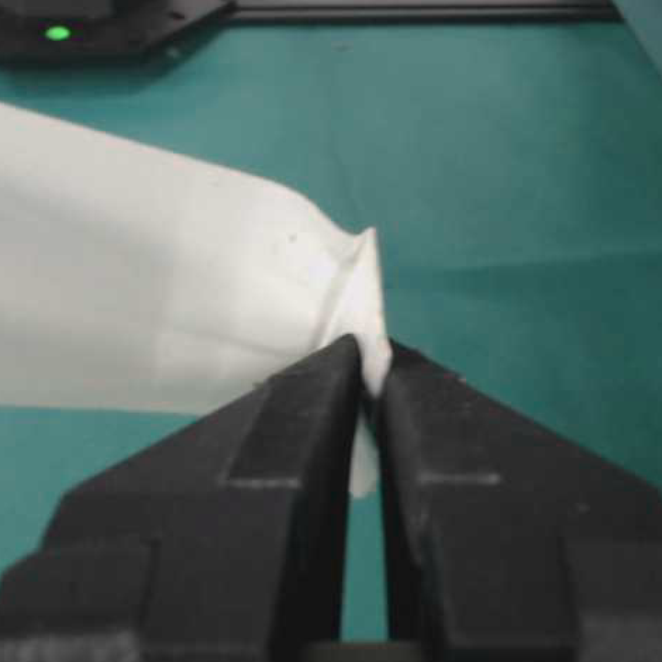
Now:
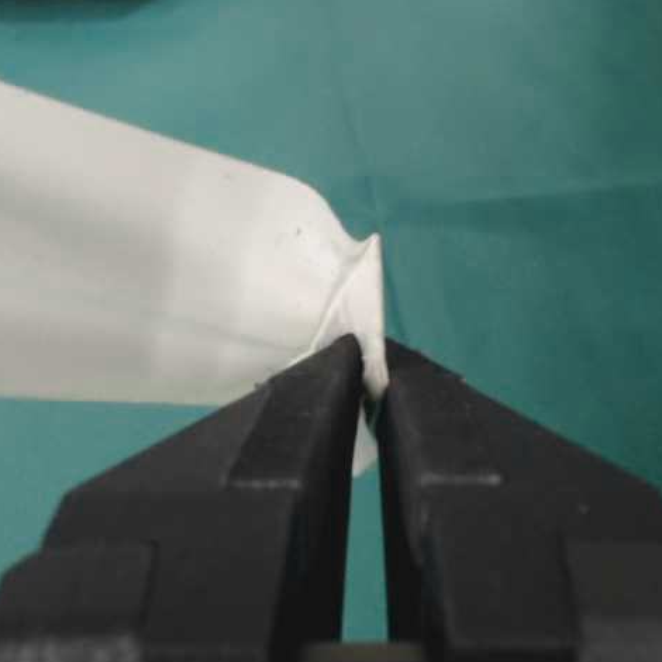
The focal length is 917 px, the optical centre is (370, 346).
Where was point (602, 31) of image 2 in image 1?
[588, 111]
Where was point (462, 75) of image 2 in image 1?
[455, 150]
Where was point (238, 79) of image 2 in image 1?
[242, 151]
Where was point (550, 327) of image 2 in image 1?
[535, 387]
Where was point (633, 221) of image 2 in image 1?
[616, 288]
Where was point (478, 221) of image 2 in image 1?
[468, 286]
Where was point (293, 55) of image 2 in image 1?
[295, 129]
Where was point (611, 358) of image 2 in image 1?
[595, 417]
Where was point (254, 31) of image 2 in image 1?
[258, 107]
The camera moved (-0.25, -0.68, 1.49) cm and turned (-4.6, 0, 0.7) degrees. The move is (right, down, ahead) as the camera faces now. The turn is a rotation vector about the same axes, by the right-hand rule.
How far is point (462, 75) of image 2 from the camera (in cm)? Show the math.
In image 1: (455, 150)
Lens distortion: small
Corrected for the turn = (455, 150) rotated by (4.6, 0, -0.7) degrees = (454, 70)
Disparity in x = 454 - 462 = -8 px, too small to triangulate
Depth ≈ 45.5 cm
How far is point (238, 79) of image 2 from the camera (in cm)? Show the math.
In image 1: (242, 151)
Lens distortion: small
Corrected for the turn = (242, 151) rotated by (4.6, 0, -0.7) degrees = (236, 74)
Disparity in y = 74 - 79 = -5 px, too small to triangulate
Depth ≈ 43.6 cm
